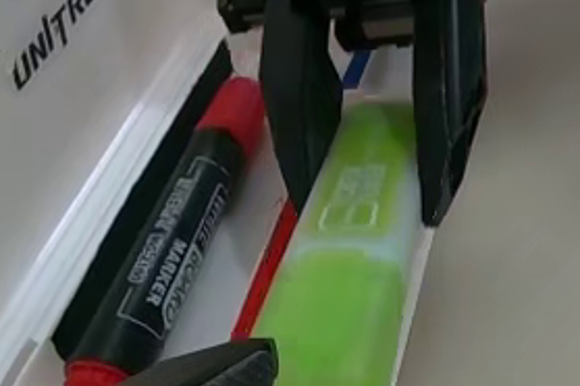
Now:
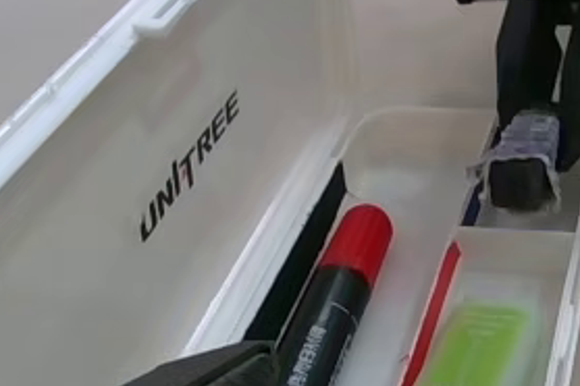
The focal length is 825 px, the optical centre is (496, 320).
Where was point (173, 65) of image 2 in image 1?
out of view
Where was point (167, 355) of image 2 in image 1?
[53, 204]
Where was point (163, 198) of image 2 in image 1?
[35, 51]
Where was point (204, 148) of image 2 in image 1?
[76, 9]
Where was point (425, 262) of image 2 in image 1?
hidden
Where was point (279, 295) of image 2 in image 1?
[162, 157]
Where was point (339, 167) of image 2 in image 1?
[220, 45]
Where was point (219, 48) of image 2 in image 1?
out of view
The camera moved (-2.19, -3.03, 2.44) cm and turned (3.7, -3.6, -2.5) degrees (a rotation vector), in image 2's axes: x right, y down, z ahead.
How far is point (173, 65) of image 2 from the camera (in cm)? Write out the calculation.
In image 1: out of view, so can't triangulate
Estimated depth ≈ 17.6 cm
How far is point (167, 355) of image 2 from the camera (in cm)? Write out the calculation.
In image 1: (53, 204)
Lens distortion: small
Without the rotation = (53, 204) rotated by (-3.7, 3.6, 2.5) degrees = (125, 243)
Parallax in y = 243 - 355 = -112 px
Pixels from centre = 243 - 320 = -77 px
Depth = (focal length · move down - pixels from centre · move ahead) / parallax = (825 · (-3.03) - (-77) · 2.44) / (-112) = (-2499.75 - (-187.88)) / (-112) = -2311.87 / (-112) = 20.6 cm
